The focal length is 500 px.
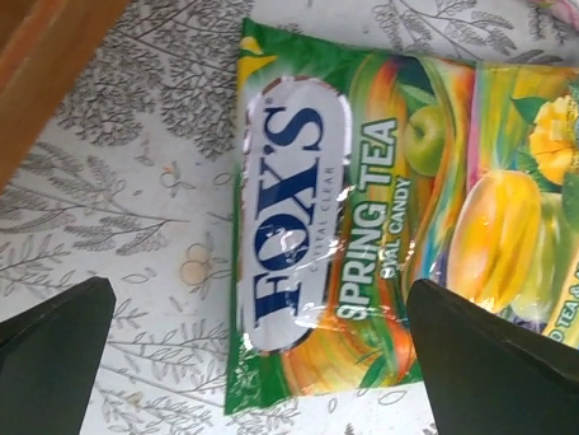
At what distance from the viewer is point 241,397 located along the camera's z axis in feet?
0.570

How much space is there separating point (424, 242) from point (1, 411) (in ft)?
0.435

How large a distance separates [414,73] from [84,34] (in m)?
0.108

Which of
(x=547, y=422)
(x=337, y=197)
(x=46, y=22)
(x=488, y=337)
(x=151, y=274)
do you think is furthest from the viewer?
(x=151, y=274)

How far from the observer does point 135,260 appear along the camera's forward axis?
18.5 centimetres

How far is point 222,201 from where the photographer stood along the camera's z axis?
18.8 centimetres

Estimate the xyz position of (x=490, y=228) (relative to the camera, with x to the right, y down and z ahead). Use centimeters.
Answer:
(7.0, 0.4, 17.3)

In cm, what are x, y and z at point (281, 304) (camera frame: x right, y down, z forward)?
(-0.3, 3.0, 17.0)

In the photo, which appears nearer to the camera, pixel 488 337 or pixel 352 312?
pixel 488 337

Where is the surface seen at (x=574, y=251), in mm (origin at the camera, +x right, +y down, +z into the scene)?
(103, 12, 181)

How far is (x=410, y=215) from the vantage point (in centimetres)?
16.9

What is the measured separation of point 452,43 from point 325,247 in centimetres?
9.8

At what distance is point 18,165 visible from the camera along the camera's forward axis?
0.564 feet

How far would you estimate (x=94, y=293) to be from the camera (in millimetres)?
135

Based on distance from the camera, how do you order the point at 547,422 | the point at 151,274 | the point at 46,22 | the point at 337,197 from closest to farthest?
the point at 547,422
the point at 46,22
the point at 337,197
the point at 151,274

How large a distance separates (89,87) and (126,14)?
0.029m

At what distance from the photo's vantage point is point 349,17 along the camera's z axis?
0.188 meters

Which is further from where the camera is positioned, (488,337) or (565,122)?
(565,122)

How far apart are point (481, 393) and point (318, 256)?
0.074m

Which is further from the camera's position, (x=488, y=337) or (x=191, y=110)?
(x=191, y=110)

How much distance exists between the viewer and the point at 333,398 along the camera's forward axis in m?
0.206

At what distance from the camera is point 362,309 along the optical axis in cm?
17.4

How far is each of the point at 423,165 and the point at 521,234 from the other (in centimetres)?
4.4
